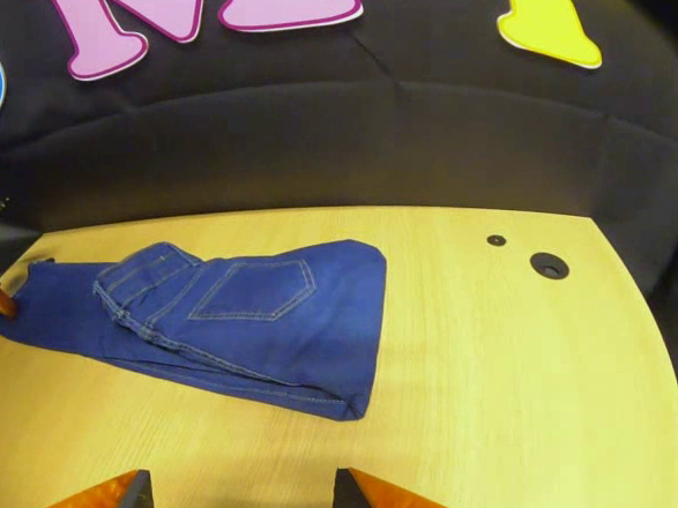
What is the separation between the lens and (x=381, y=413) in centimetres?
30.1

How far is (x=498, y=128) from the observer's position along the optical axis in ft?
1.493

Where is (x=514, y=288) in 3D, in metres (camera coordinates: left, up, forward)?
(-0.223, -0.036, 0.427)

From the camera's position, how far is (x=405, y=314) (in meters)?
0.400

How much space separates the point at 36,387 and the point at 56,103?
18.55 inches

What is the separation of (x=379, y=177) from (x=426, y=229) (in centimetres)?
10.7

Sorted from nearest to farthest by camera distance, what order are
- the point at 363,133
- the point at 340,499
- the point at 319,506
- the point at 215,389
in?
1. the point at 340,499
2. the point at 319,506
3. the point at 215,389
4. the point at 363,133

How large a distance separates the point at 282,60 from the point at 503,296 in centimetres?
40.5

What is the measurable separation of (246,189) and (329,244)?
0.671 feet

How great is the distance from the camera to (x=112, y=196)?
0.555 meters

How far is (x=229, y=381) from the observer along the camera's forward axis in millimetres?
326

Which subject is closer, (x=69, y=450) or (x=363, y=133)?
(x=69, y=450)

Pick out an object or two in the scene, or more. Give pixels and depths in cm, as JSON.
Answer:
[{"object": "blue jeans", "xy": [239, 320], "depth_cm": 35.6}, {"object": "wooden table", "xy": [505, 401], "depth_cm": 30.2}]

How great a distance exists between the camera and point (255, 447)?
0.273 m

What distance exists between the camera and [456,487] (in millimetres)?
237

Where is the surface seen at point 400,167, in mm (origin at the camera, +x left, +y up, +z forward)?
(-94, 142, 525)

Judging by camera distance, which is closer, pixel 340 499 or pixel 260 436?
pixel 340 499

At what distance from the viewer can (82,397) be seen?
1.013 ft
